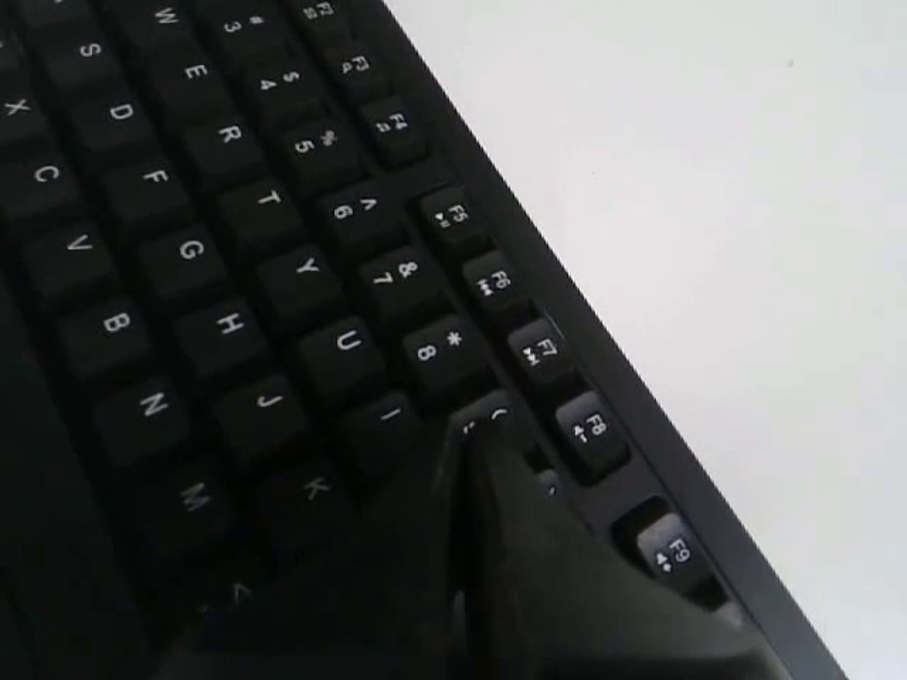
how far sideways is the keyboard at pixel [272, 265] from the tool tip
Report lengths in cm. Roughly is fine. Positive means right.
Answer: -4
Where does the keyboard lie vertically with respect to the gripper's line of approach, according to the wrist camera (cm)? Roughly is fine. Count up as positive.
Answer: 3
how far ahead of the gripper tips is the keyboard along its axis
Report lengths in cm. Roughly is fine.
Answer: 4
